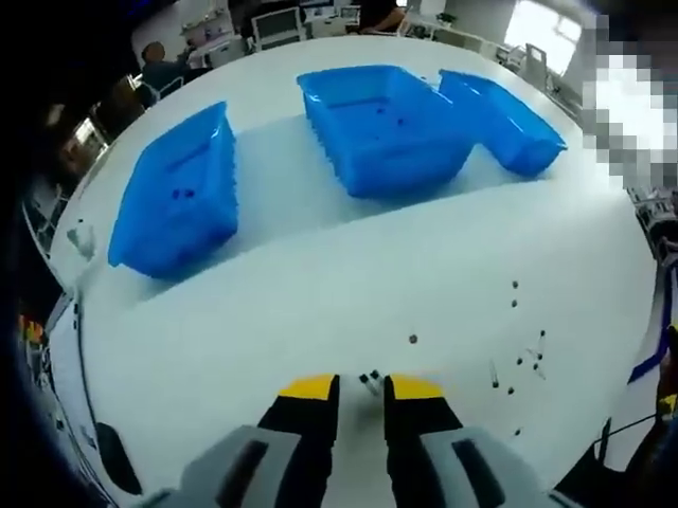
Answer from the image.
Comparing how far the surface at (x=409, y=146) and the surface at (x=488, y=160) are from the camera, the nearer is the surface at (x=409, y=146).
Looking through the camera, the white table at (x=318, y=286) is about 14.2 cm away.
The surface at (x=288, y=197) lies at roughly 16.6 cm from the camera.
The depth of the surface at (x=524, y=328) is 13.0 cm.
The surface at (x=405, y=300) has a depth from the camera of 13.9 cm.
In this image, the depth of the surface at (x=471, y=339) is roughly 12.9 cm.
